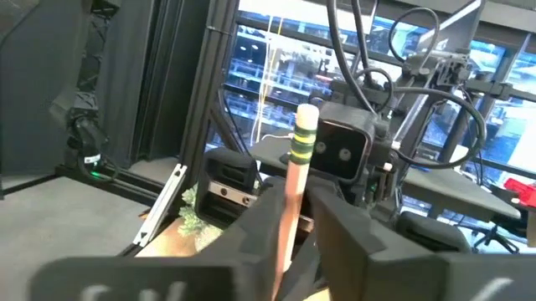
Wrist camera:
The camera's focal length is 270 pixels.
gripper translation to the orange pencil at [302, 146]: Right: 0.1 cm, up: 2.0 cm and forward: 0.3 cm
